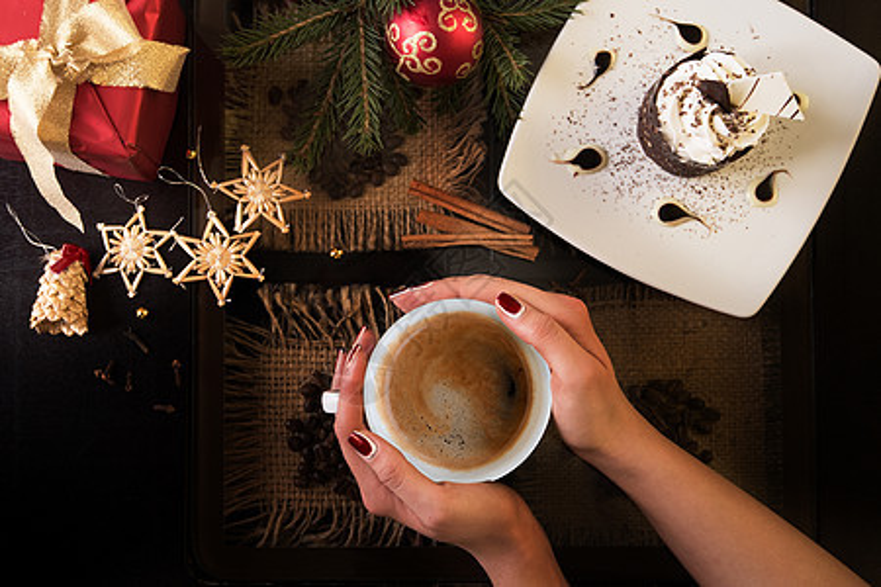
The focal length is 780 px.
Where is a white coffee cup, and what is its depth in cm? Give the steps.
Position in the image: (510, 451)
Opposite edges: (370, 359), (543, 435)
Size in the image = √((543 − 370)² + (435 − 359)²) = 189 px
True size ≈ 10.3 cm
Depth = focal length × true size / size in the image = 780 × 10.3 / 189 = 42.5 cm
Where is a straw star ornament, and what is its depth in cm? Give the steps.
Position in the image: (259, 192)
Opposite edges: (241, 145), (288, 229)
Size in the image = √((288 − 241)² + (229 − 145)²) = 96 px
True size ≈ 5.5 cm
Depth = focal length × true size / size in the image = 780 × 5.5 / 96 = 44.7 cm
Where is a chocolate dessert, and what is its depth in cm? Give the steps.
Position in the image: (697, 116)
Opposite edges: (666, 169), (735, 55)
Size in the image = √((735 − 666)² + (169 − 55)²) = 133 px
True size ≈ 7.5 cm
Depth = focal length × true size / size in the image = 780 × 7.5 / 133 = 44.0 cm
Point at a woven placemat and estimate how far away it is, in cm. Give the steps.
Position in the image: (549, 472)
Opposite edges: (224, 429), (776, 398)
Size in the image = √((776 − 224)² + (429 − 398)²) = 553 px
True size ≈ 34.2 cm
Depth = focal length × true size / size in the image = 780 × 34.2 / 553 = 48.2 cm
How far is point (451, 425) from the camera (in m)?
0.459
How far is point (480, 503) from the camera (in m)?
0.424
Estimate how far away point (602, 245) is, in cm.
46.8
